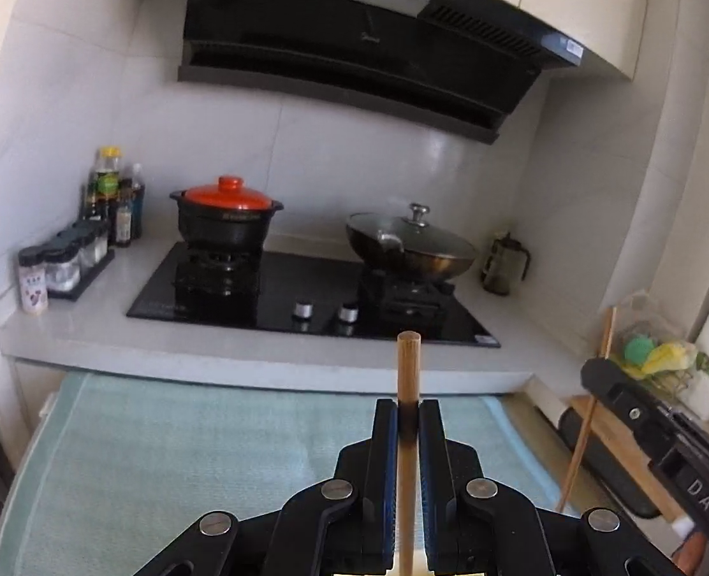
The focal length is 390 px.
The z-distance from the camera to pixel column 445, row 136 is 109.0 cm.
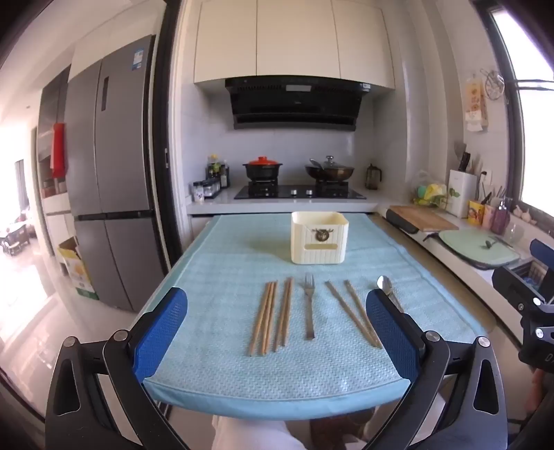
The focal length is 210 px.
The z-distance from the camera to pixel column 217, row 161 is 146.0 cm.
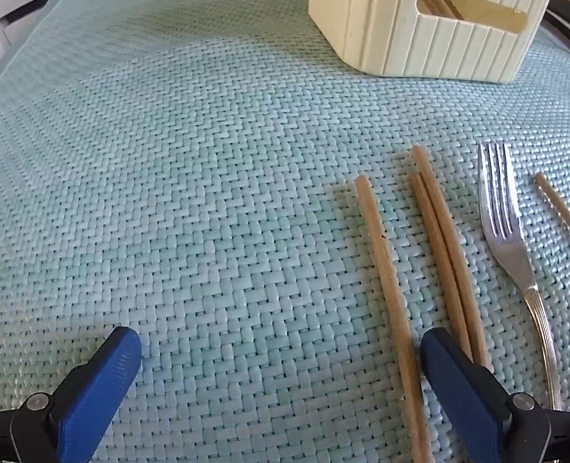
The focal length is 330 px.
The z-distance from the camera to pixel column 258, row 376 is 10.5 cm.
